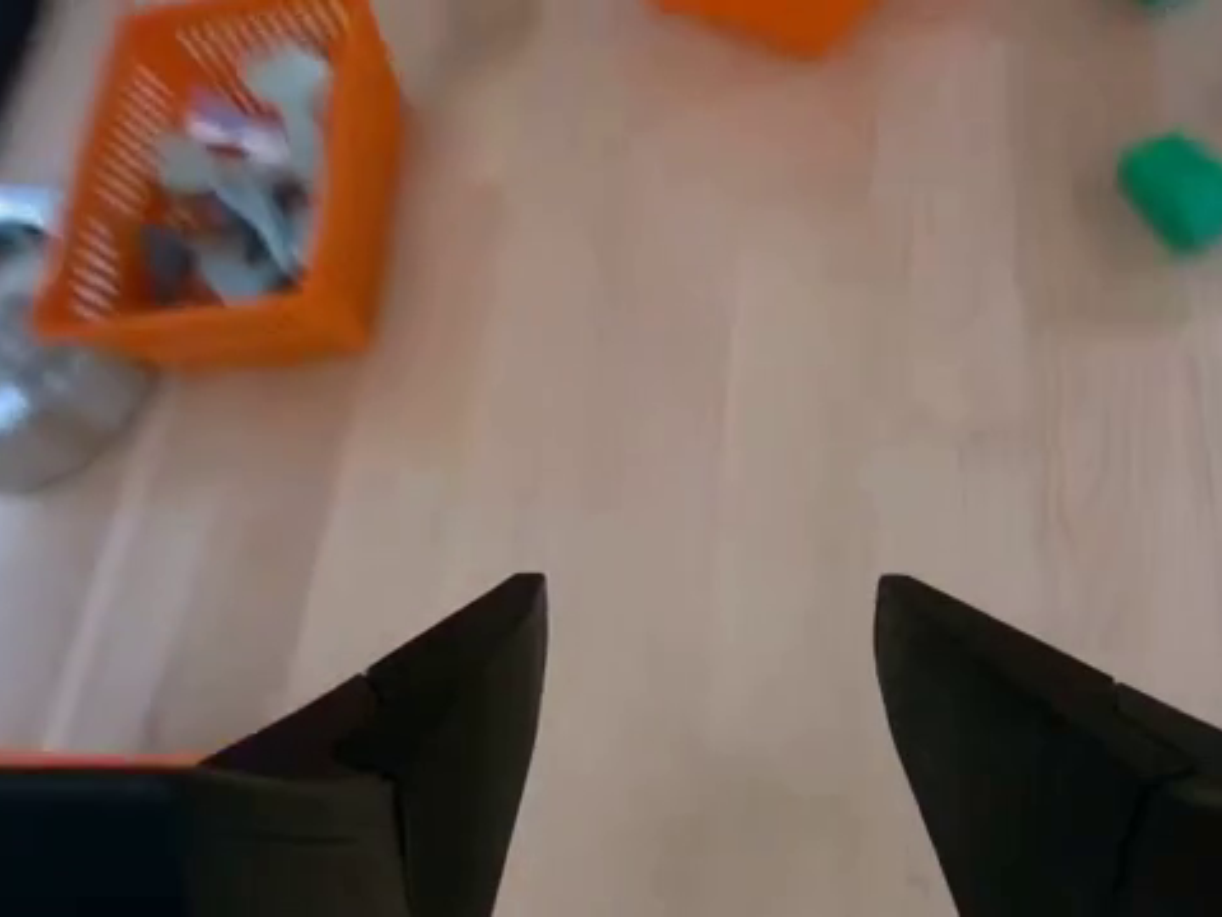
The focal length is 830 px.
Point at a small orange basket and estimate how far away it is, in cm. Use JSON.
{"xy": [184, 42], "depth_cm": 34.3}
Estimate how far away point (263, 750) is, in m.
0.061
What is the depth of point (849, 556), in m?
0.254
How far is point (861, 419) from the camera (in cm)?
26.9
